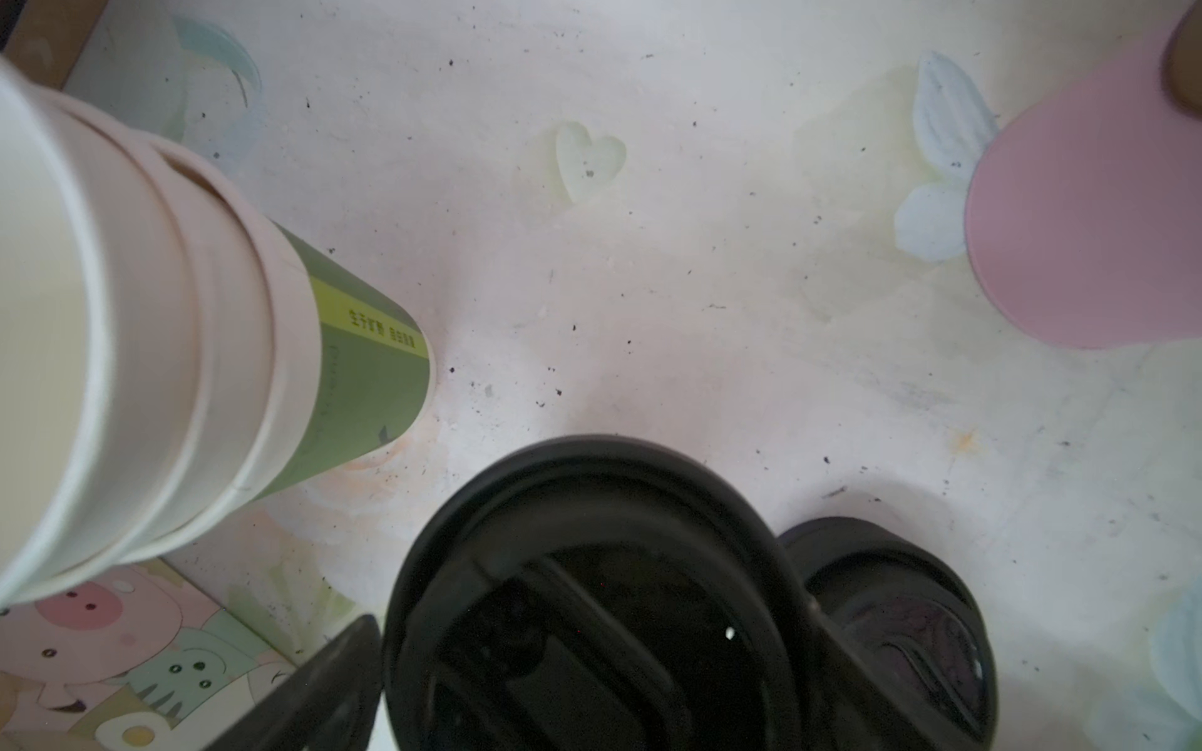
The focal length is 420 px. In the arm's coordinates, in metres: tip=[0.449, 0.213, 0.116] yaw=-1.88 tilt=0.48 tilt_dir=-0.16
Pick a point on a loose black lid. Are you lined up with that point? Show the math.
Loose black lid: pixel (903, 618)
Going straight down, the gripper lands at: (584, 637)
Offset right in the image ≈ 0.111 m
Offset up in the image ≈ -0.024 m, after correcting for the viewing angle (in raw pixels, the point is above the landing spot)
Image right, in the arm's axes = (cos(yaw), sin(yaw)) = (cos(-1.88), sin(-1.88)) = (-0.304, -0.953)
Image up, in the arm's axes = (-sin(yaw), cos(yaw)) = (0.953, -0.304)
Move = offset right × image right + offset up × image up = 0.111 × (-0.304, -0.953) + (-0.024) × (0.953, -0.304) = (-0.057, -0.098) m
Goal = tip + move = (0.449, 0.213) + (-0.057, -0.098) = (0.392, 0.115) m
Distance to move = √((-0.057)² + (-0.098)²) = 0.113 m
Lined up (within 0.02 m)? 0.113 ≥ 0.02, so no
